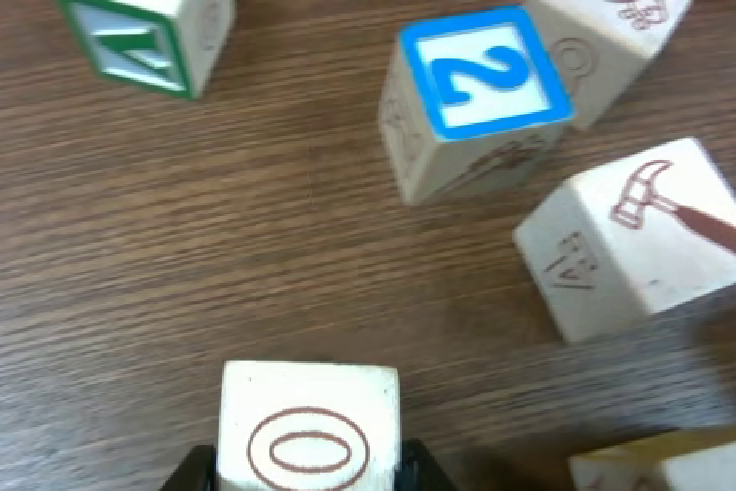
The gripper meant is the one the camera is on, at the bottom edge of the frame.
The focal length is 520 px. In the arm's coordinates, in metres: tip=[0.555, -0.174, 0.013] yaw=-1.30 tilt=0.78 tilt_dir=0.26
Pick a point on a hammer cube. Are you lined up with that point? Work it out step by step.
Hammer cube: at (639, 239)
Where the gripper would land if lowered straight down: (302, 472)
Gap right in the image ≈ 0.064 m
Gap up in the image ≈ 0.043 m
Image right, in the arm's axes = (cos(yaw), sin(yaw)) = (cos(-1.30), sin(-1.30)) = (0.267, -0.964)
Image up, in the arm's axes = (-sin(yaw), cos(yaw)) = (0.964, 0.267)
Move = gap right × image right + gap up × image up = 0.064 × (0.267, -0.964) + 0.043 × (0.964, 0.267) = (0.059, -0.050) m
Target = tip + move = (0.555, -0.174) + (0.059, -0.050) = (0.614, -0.224) m
Length of the move = √(0.059² + (-0.050)²) = 0.077 m
Lined up (within 0.02 m)? 0.077 ≥ 0.02, so no
